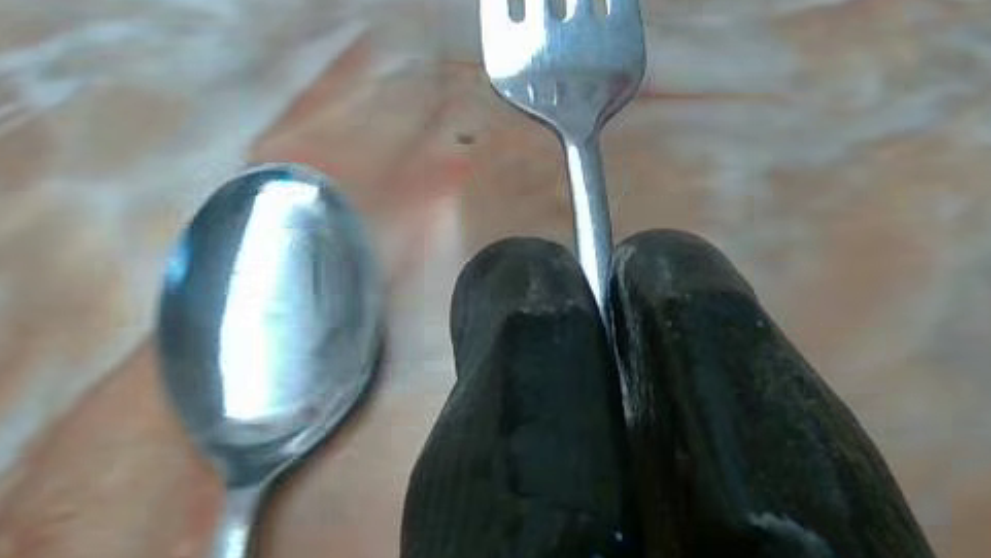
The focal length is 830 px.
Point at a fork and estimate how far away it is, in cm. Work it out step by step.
Pixel: (557, 29)
Edge pixels: (484, 59), (642, 51)
Span in pixels = sqrt((642 - 484)^2 + (59 - 51)^2) = 158 px
True span ≈ 2.6 cm
Distance from the camera = focal length * true span / span in pixels = 830 * 2.6 / 158 = 13.7 cm
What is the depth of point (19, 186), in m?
0.186
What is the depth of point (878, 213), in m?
0.181
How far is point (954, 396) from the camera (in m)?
0.153
